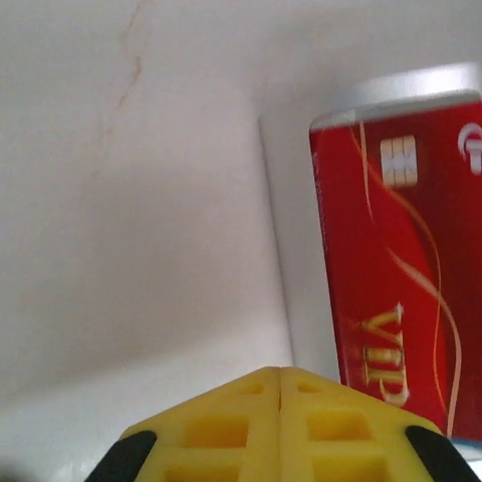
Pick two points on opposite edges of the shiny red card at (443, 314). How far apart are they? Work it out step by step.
Actual span ≈ 8.3 cm
Edges: (418, 113), (460, 439)
Span in the image = √((460 − 418)² + (439 − 113)²) = 329 px
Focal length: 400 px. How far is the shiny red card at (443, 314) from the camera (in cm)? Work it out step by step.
Depth = focal length × actual span / span in the image = 400 × 8.3 / 329 = 10.1 cm
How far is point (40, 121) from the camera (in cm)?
10.2
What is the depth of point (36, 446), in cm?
10.9
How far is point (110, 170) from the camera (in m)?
0.109
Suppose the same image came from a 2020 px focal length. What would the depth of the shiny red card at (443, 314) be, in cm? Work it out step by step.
Depth = focal length × actual span / span in the image = 2020 × 8.3 / 329 = 51.0 cm
